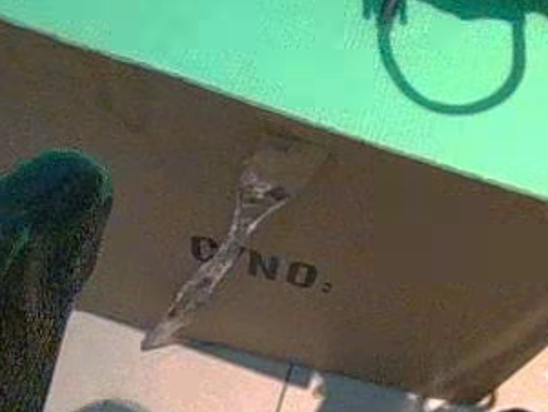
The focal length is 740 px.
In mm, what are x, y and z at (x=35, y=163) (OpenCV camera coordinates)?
(-31, -6, 95)

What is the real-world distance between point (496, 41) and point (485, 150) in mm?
66

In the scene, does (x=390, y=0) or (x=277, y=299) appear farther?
(x=277, y=299)

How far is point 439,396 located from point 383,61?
1.743 feet

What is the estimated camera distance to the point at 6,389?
0.244 feet

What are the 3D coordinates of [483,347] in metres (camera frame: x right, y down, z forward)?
(0.178, 0.119, 0.646)

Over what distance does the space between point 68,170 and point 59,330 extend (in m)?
0.020

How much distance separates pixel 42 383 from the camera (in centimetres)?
8.7

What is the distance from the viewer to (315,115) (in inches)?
12.98

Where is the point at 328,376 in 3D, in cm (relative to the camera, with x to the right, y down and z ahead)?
(5.8, 18.0, 80.9)

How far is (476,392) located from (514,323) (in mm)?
216

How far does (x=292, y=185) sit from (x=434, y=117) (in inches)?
4.23

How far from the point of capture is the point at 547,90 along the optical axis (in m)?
0.348

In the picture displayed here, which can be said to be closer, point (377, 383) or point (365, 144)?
point (365, 144)

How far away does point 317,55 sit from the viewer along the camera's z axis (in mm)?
344

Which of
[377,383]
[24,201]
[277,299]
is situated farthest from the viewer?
[377,383]

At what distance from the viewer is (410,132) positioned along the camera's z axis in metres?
0.329

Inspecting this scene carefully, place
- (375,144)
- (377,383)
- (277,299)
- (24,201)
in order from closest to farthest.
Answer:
(24,201)
(375,144)
(277,299)
(377,383)

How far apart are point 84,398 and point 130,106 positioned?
0.469m

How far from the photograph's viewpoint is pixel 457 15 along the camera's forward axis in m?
0.365

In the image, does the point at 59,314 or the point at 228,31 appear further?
the point at 228,31

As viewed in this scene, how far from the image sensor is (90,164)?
0.100m

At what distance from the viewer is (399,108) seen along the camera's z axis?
335 mm
